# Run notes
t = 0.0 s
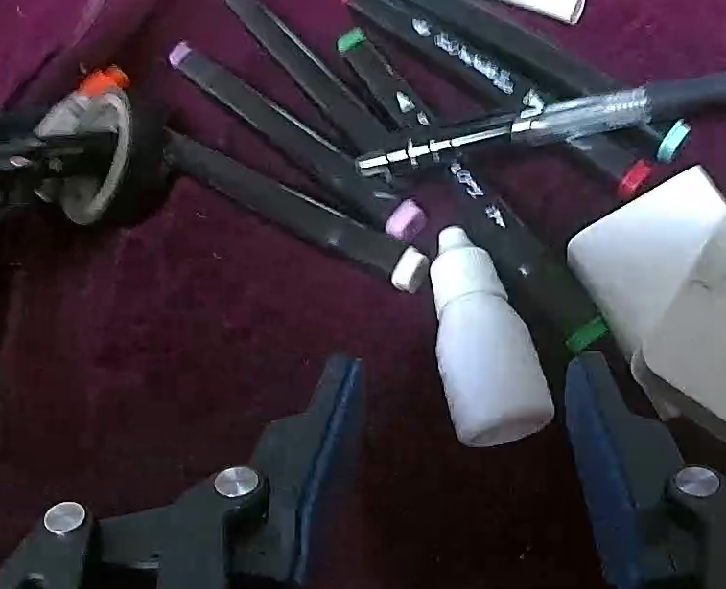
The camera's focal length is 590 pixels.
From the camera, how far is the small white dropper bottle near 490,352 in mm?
Roughly 147 mm.
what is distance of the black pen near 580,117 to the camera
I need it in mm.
Roughly 160 mm.
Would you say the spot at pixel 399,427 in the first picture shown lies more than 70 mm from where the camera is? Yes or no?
Yes.
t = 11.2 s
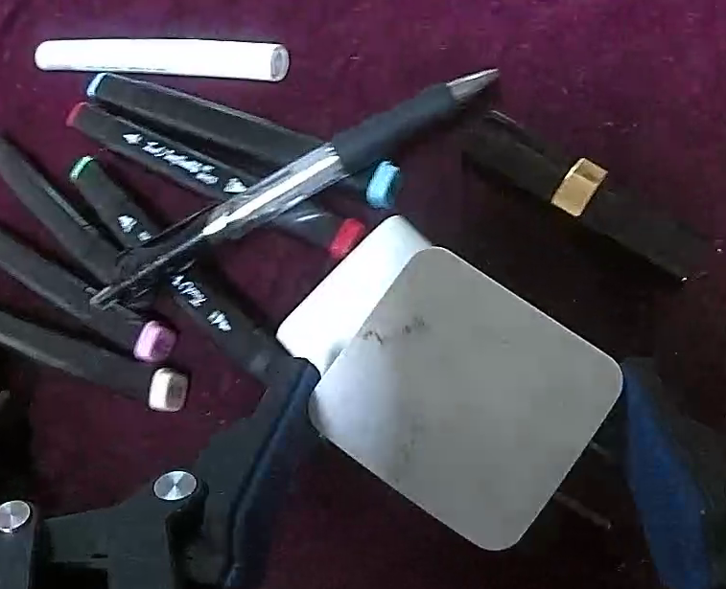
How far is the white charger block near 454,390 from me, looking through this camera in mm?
Roughly 111 mm.
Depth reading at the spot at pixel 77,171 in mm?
Roughly 207 mm.
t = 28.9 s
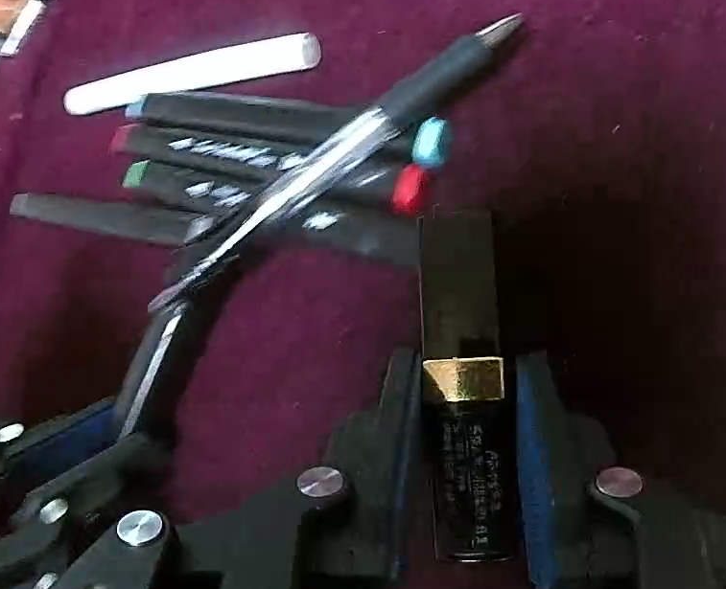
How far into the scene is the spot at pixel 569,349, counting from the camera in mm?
Roughly 151 mm.
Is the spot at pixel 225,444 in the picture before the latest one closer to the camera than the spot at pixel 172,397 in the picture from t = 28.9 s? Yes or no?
Yes.
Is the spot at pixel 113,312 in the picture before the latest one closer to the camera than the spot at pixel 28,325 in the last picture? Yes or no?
Yes.
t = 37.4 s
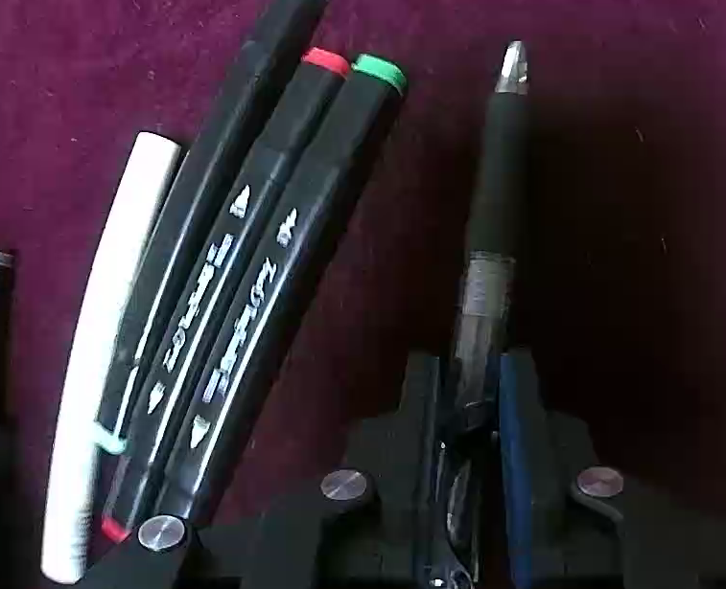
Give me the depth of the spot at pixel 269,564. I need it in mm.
Roughly 68 mm.
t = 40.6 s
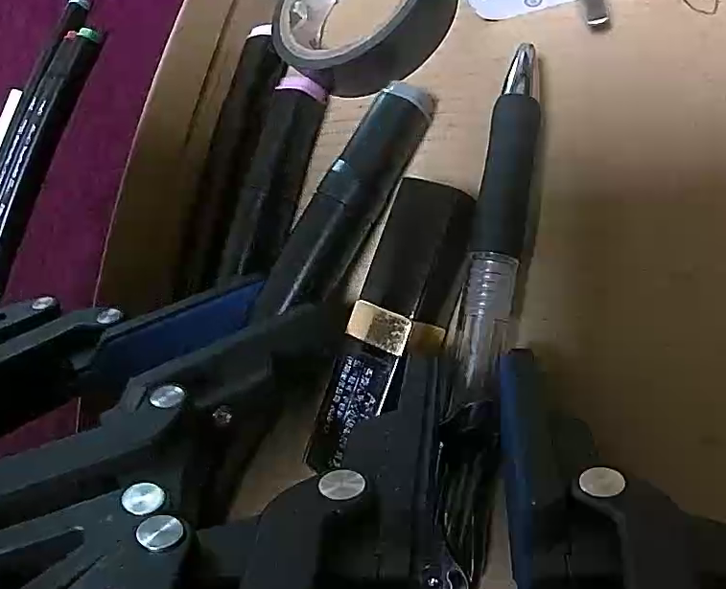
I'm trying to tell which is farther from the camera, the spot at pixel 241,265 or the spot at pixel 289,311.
The spot at pixel 241,265.
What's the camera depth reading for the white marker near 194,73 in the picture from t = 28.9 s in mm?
Roughly 224 mm.
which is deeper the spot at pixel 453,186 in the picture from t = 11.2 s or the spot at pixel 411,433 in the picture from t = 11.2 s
The spot at pixel 453,186 in the picture from t = 11.2 s.
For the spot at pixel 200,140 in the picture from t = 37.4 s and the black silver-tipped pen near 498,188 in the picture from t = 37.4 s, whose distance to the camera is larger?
The spot at pixel 200,140 in the picture from t = 37.4 s.
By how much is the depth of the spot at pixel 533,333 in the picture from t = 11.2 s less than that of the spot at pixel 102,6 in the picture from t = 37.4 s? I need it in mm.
89 mm.
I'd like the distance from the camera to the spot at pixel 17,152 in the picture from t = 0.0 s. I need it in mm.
Roughly 190 mm.
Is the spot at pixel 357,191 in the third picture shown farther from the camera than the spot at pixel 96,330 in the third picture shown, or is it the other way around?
The spot at pixel 96,330 in the third picture shown.
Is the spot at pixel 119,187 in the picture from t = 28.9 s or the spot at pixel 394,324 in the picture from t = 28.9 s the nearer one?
The spot at pixel 394,324 in the picture from t = 28.9 s.
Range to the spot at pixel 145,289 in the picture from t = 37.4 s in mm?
Roughly 150 mm.
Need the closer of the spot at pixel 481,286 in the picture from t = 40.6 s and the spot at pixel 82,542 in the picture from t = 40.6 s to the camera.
The spot at pixel 82,542 in the picture from t = 40.6 s.
